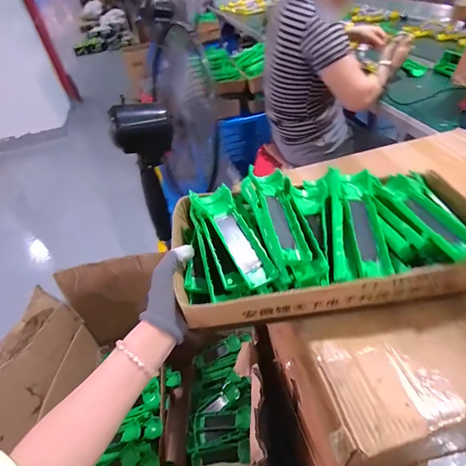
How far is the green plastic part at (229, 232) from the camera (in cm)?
42.8
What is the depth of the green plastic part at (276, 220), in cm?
42.3
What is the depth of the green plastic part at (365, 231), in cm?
41.6
